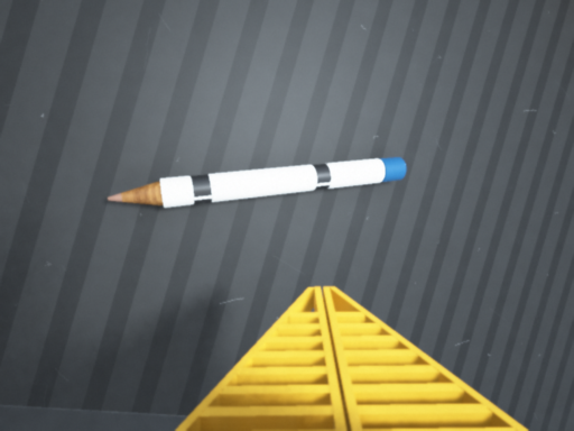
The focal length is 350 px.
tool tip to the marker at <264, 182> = 66 millimetres
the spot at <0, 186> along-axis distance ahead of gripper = 40 millimetres
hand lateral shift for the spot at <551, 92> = 161 millimetres to the right
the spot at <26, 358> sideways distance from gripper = 115 millimetres to the left
